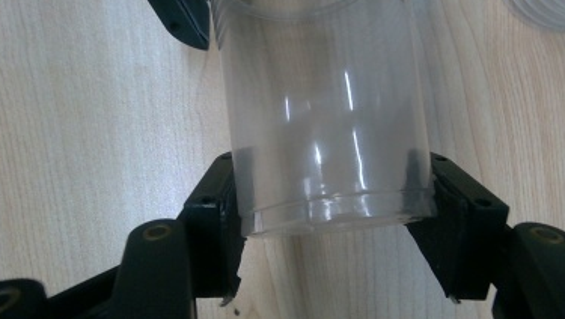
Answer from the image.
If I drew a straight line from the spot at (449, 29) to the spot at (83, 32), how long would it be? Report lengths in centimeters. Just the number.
17
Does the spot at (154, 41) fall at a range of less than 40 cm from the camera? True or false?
true
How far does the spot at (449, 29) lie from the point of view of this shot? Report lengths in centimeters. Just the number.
16
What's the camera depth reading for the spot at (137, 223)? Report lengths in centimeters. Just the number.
15
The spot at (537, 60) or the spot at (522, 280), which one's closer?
spot at (522, 280)
